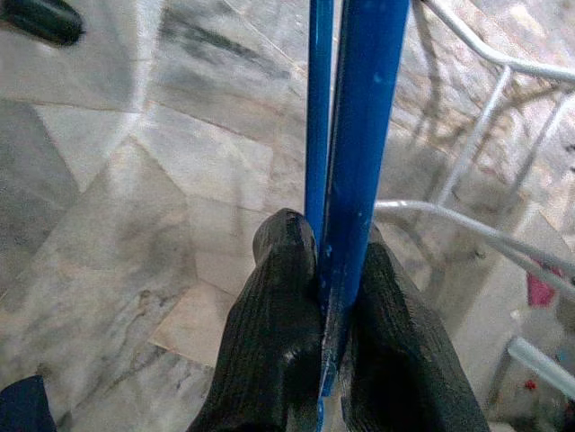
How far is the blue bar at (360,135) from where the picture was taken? 5.6 cm
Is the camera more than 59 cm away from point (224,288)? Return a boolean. true
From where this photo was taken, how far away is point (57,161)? 66.4 cm
